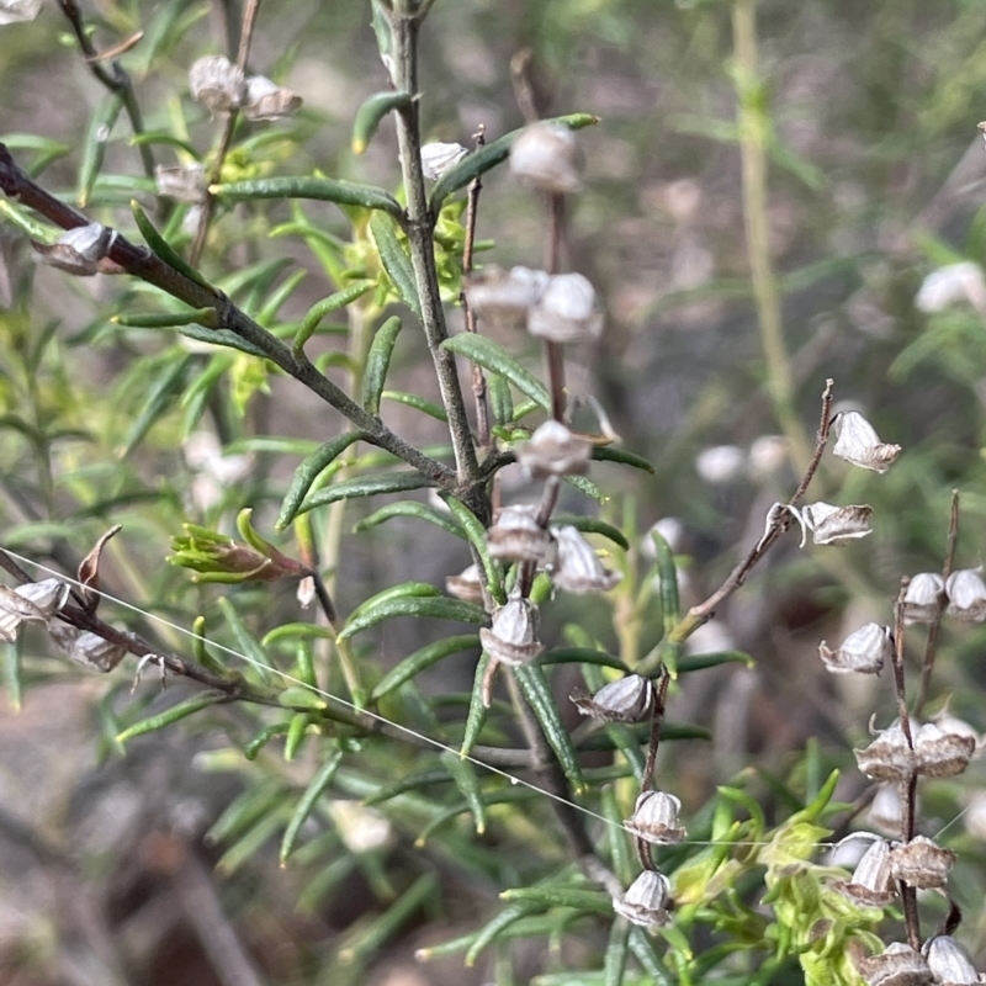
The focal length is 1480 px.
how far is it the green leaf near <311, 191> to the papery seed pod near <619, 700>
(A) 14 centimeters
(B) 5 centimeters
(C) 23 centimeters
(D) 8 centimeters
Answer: (B)
